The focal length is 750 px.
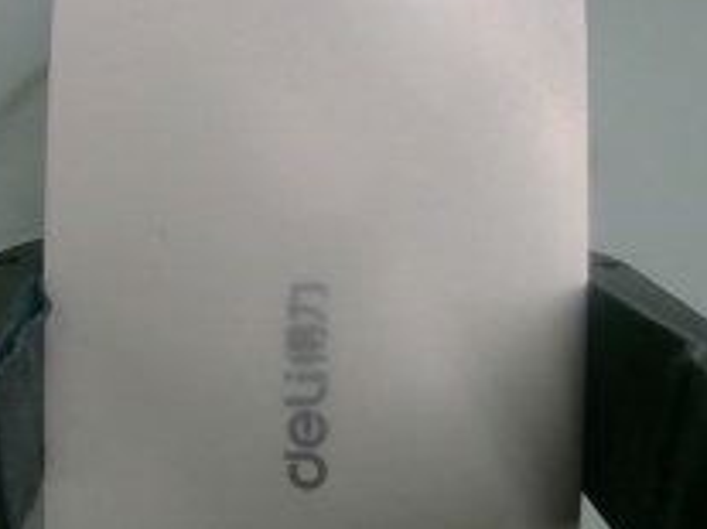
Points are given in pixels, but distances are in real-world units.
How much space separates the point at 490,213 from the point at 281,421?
0.111 ft

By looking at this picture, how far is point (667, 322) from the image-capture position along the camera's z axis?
0.082m

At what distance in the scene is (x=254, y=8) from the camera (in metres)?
0.086

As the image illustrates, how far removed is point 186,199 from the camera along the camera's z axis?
3.31 inches

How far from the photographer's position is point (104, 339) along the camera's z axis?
83 millimetres

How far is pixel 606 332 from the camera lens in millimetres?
89

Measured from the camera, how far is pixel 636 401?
8.4cm

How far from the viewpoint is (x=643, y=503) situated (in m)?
0.083

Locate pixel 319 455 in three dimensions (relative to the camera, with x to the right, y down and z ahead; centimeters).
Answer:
(-0.4, 2.2, 8.5)

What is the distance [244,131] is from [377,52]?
18 millimetres

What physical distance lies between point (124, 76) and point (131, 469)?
0.151 feet

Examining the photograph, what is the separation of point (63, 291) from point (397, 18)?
0.050 meters

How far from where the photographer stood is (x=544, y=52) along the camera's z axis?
0.298ft

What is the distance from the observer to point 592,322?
0.091 metres

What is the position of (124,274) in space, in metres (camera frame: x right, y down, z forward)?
(-0.027, 0.001, 0.083)

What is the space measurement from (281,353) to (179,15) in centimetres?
4.1

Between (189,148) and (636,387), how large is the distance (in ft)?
0.182

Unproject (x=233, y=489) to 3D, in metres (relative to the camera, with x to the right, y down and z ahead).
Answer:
(-0.014, 0.026, 0.084)
